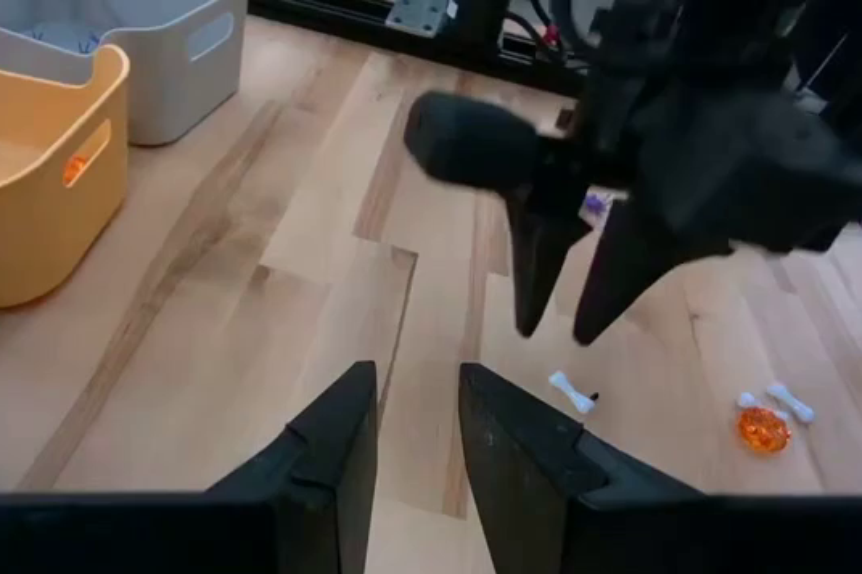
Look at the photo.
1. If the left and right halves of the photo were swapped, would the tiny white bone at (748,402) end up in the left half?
yes
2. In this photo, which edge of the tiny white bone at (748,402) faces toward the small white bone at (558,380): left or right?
left
